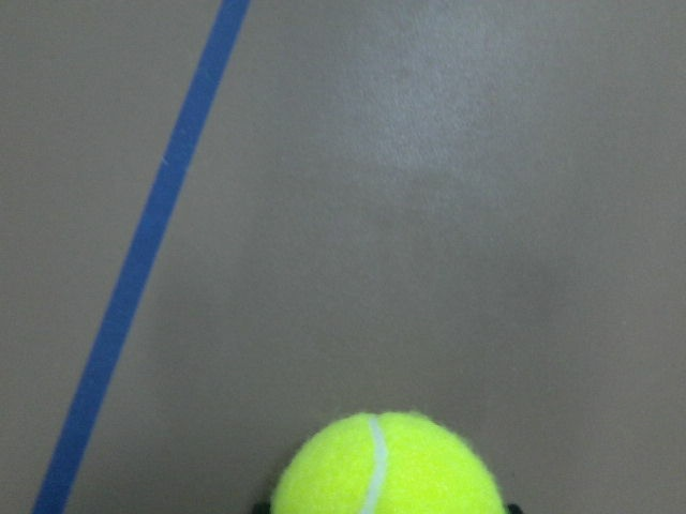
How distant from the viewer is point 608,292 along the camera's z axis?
0.682 ft

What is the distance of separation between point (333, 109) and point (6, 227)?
0.452 feet

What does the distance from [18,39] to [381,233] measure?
168 millimetres

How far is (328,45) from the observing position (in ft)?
0.690

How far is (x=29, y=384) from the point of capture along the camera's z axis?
187 mm

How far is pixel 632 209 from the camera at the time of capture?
21.3cm

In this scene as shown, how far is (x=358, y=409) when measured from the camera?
19.5 cm

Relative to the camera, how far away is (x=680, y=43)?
22.4cm

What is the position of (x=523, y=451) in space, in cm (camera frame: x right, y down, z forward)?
(7.2, 7.8, 19.6)

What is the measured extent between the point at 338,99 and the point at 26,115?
0.126 meters

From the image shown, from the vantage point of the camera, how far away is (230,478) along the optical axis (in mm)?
189

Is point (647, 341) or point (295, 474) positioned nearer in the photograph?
point (295, 474)

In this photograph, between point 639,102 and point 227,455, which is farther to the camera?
point 639,102

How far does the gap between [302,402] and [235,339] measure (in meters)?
0.036

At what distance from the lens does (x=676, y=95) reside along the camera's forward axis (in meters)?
0.221

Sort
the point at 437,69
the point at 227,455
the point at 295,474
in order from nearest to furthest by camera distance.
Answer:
the point at 295,474
the point at 227,455
the point at 437,69

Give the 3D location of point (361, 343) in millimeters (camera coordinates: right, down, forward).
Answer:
(7, 35, 198)

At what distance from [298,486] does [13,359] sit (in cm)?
12.2

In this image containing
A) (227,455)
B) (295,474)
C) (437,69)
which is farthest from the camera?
(437,69)

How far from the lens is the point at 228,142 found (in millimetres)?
203

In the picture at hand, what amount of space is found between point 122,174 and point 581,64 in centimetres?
20.2

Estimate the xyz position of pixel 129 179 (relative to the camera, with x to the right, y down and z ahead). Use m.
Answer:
(-0.086, -0.030, 0.198)
